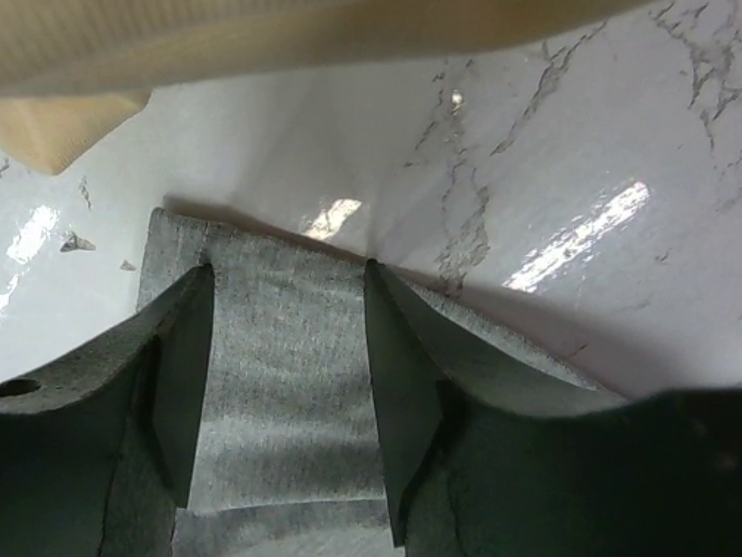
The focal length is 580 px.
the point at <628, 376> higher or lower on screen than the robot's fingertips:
lower
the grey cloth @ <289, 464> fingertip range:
7.5 centimeters
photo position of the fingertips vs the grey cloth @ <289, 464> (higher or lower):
higher
